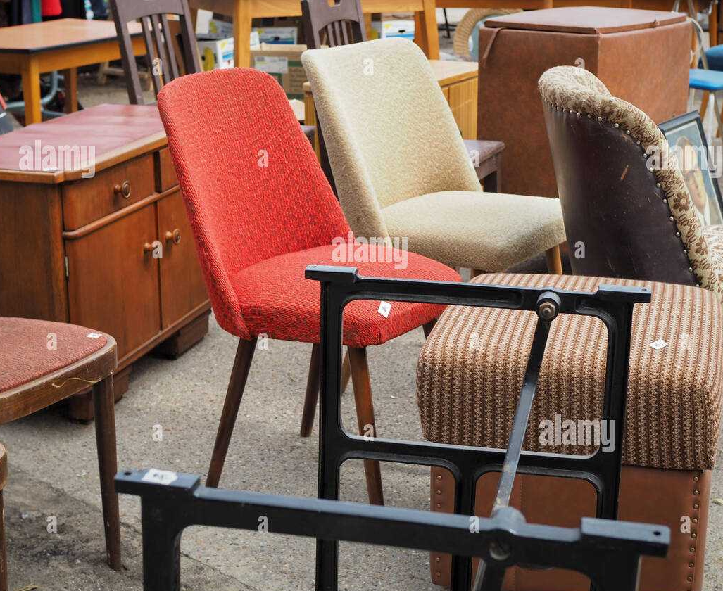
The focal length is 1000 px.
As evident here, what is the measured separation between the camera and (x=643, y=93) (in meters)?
3.30

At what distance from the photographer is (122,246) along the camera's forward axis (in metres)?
2.54

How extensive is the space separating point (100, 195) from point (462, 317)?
3.53 feet

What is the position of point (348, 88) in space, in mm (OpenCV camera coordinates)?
(-35, -541, 2609)

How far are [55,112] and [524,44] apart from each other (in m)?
3.67

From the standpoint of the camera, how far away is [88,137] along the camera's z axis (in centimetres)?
261

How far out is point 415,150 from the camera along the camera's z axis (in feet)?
9.24

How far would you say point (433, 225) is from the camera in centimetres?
255

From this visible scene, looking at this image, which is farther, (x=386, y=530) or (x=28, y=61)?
(x=28, y=61)

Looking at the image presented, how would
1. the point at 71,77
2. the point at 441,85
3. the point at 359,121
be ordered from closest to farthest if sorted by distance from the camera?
the point at 359,121 → the point at 441,85 → the point at 71,77

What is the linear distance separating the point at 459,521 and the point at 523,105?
2.84 meters

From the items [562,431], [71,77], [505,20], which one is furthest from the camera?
[71,77]

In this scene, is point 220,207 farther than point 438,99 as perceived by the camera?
No

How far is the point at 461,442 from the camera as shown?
1.71 m

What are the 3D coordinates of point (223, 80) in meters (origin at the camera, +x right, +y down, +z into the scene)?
(-0.31, -0.48, 2.23)

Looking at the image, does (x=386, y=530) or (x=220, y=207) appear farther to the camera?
(x=220, y=207)

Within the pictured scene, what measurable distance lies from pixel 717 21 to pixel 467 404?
5.84 meters

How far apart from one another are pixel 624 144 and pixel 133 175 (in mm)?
1266

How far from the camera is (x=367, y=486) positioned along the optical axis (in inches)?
85.5

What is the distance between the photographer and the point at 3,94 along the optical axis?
6383mm

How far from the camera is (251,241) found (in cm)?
224

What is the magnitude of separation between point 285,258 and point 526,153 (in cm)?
149

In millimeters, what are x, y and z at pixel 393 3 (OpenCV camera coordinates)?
(152, -1369, 4674)
